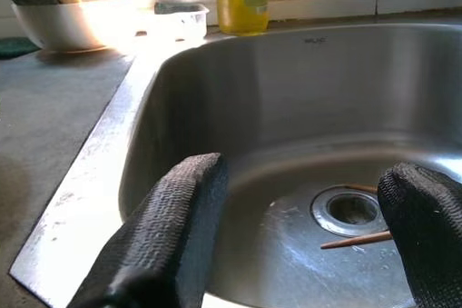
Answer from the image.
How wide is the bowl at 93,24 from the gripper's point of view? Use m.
0.054
